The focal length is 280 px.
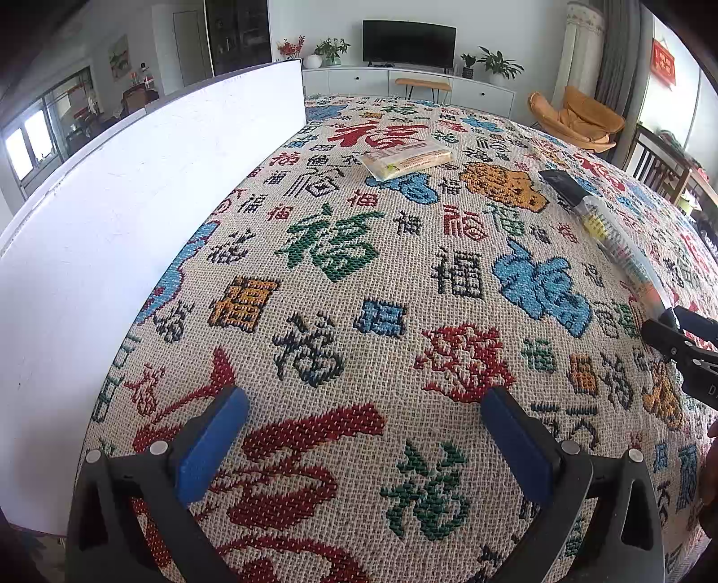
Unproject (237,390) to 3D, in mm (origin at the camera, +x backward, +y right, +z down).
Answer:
(-100, -51, 33)

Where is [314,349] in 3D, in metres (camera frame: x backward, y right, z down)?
(-0.126, -0.022, 0.019)

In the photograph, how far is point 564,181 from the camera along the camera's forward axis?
0.20 metres

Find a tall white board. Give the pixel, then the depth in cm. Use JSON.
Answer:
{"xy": [135, 215], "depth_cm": 11.5}

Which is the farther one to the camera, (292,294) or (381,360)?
(292,294)

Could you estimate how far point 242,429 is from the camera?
101 mm

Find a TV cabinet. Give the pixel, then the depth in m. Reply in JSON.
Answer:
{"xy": [359, 82], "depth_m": 1.981}

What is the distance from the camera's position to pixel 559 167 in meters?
0.28

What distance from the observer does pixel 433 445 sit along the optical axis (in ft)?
0.33

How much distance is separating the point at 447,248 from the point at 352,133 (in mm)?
222

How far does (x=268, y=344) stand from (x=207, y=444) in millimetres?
61

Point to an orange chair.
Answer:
(579, 117)

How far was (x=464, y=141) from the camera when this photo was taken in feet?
0.94

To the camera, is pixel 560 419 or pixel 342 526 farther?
pixel 560 419

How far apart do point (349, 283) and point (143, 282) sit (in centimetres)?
13.4

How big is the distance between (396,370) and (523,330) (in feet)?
0.24

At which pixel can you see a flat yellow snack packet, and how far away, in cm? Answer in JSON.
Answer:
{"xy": [406, 159], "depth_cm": 20.7}

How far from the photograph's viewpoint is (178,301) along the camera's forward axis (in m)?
0.14

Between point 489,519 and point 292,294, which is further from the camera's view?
point 292,294

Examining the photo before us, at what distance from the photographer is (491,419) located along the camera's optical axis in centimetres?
9.5

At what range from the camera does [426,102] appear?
0.42 meters

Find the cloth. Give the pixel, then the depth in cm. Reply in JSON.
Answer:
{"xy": [359, 287], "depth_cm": 14.4}
